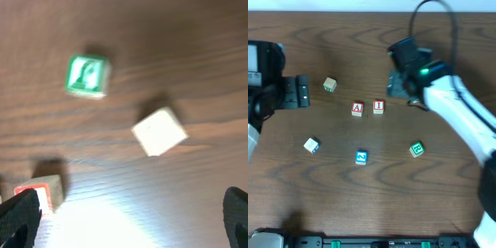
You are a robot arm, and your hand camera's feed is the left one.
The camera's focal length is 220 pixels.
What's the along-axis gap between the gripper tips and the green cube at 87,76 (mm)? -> The green cube at 87,76 lies ahead of the gripper tips, along the gripper axis, by 114 millimeters.
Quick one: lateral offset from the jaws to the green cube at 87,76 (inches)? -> Measured left/right from the fingertips, the green cube at 87,76 sits 1.4 inches to the left.
